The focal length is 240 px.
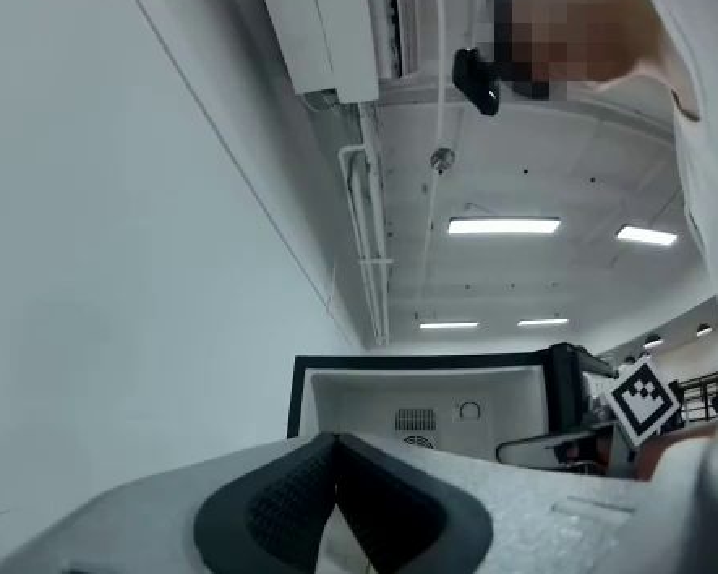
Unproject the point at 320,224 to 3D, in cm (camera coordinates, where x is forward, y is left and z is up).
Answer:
(205.6, 32.5, 53.8)

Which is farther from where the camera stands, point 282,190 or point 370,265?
point 370,265

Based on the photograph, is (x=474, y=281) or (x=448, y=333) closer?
(x=474, y=281)

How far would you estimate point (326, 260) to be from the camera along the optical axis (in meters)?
2.177

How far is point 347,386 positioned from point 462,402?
0.856 ft

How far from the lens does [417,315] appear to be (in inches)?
178.15

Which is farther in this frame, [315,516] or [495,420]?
[495,420]

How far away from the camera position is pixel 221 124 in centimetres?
86.0

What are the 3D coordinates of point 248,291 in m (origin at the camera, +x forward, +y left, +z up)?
(1.074, 0.514, -0.012)

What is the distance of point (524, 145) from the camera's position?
6.738 feet

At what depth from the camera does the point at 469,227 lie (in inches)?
88.30

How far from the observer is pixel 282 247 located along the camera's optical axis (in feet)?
4.692

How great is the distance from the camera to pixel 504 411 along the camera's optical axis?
0.407 metres

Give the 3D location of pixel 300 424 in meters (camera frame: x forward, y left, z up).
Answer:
(0.340, 0.090, -0.216)

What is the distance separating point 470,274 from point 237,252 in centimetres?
338.3

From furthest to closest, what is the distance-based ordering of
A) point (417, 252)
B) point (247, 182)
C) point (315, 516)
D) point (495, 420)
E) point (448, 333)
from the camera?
point (448, 333) → point (417, 252) → point (247, 182) → point (495, 420) → point (315, 516)

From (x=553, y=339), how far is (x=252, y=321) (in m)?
5.758

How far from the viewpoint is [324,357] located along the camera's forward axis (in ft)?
1.283

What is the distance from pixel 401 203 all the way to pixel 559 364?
2642 millimetres

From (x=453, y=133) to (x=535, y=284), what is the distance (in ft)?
9.284

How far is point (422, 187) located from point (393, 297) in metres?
2.148

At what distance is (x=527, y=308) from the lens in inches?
164.61

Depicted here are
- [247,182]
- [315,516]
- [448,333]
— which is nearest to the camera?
[315,516]
